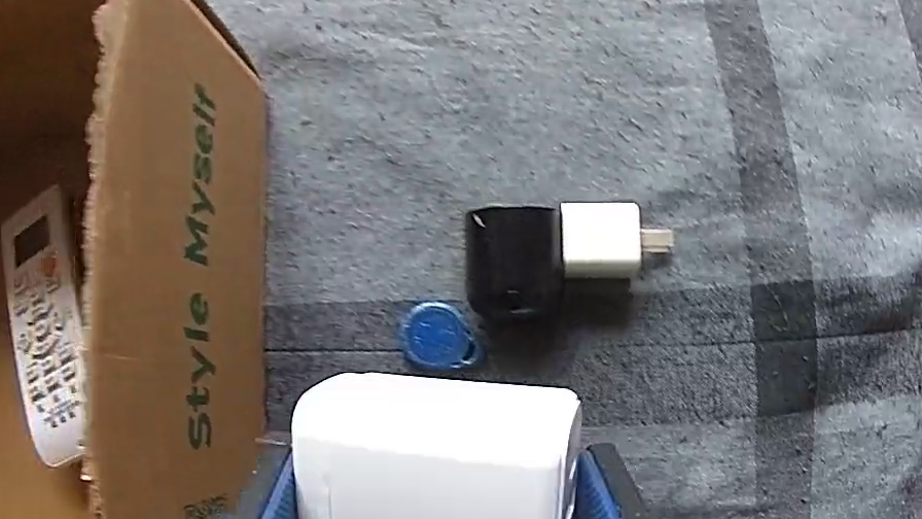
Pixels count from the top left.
the black cylinder at (x=513, y=243), width
Measure in cm. Answer: 3.5 centimeters
Is the white charger block at (x=433, y=489) or is the black cylinder at (x=513, y=243) the farther one from the camera? Answer: the black cylinder
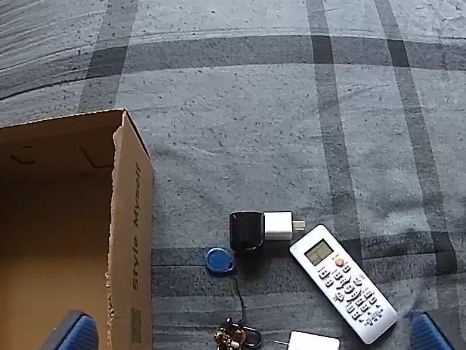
the white remote at (x=351, y=292), width
Measure in cm. Answer: 4.7 centimeters
